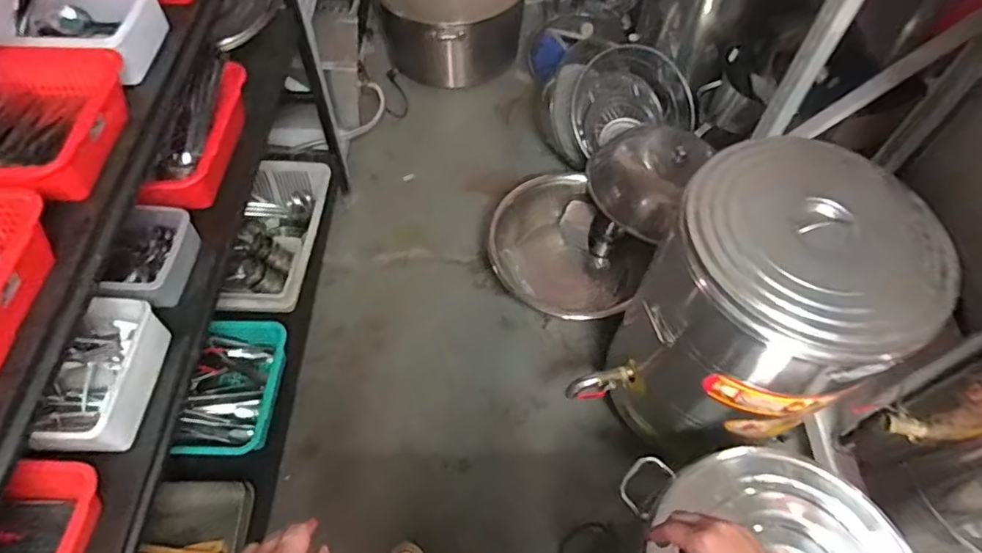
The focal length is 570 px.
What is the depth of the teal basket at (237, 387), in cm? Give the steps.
Edge pixels: (250, 320), (215, 456)
Actual size ~ 34.6 cm
Apparent size = sqrt((250 - 215)**2 + (456 - 320)**2) = 140 px
Depth = focal length * actual size / apparent size = 570 * 34.6 / 140 = 140.9 cm
